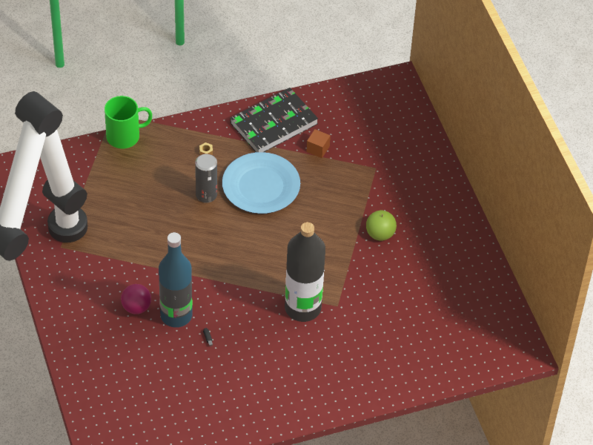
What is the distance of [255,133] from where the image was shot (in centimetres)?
515.8

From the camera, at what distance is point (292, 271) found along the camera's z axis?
4697 millimetres

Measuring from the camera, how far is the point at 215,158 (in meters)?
4.962

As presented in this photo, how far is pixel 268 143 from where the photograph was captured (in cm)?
513.8

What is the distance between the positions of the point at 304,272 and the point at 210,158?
45.2 cm

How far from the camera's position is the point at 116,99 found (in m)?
5.110

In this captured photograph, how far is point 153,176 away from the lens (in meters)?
5.091

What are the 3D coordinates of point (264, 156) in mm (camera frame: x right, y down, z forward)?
(-79, -165, 5123)

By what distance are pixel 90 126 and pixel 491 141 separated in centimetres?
166.1

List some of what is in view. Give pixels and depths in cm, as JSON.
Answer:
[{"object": "cube", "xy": [318, 143], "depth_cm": 511.5}, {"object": "mug", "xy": [124, 122], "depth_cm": 506.2}]

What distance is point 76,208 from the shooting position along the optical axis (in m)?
4.879

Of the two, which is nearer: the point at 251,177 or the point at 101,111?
the point at 251,177

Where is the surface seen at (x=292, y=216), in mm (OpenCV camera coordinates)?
(-10, -14, 5026)

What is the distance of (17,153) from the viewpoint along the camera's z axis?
4.566m

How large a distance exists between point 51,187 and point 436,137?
40.19 inches

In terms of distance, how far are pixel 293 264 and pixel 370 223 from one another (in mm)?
348

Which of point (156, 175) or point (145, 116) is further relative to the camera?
point (145, 116)

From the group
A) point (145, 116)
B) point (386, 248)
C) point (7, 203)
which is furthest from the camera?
point (145, 116)
